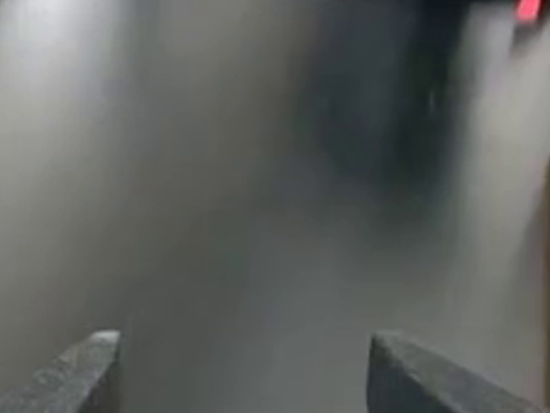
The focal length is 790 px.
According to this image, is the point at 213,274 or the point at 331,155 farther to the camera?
the point at 331,155

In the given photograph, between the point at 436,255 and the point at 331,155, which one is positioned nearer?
the point at 436,255

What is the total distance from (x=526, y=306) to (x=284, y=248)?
12.7cm

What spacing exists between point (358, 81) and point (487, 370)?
0.250 metres

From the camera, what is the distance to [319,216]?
460mm

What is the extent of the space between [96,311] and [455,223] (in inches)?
8.17

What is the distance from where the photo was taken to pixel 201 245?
1.433 ft

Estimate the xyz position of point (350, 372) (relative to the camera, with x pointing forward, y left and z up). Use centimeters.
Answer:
(37.9, -3.4, -7.9)

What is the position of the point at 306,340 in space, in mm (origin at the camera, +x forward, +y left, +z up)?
(392, -14, -66)

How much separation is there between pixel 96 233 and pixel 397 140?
0.202 m

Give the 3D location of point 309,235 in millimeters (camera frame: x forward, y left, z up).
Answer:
(449, -18, -17)

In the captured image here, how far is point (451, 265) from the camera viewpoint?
43.6 centimetres

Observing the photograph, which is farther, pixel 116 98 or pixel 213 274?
pixel 116 98

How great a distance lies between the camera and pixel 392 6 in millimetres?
654

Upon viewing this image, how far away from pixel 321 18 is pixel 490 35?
127mm

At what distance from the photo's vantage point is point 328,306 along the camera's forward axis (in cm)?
41.0

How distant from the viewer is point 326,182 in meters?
0.485

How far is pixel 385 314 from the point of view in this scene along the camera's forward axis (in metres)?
0.408

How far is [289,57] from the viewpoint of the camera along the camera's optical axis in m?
0.587

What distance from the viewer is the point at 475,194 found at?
0.482 meters

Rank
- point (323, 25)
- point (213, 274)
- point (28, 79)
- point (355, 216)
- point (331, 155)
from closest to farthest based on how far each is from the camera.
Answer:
point (213, 274), point (355, 216), point (331, 155), point (28, 79), point (323, 25)

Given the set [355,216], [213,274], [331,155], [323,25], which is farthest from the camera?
[323,25]

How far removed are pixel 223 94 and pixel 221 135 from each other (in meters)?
0.047
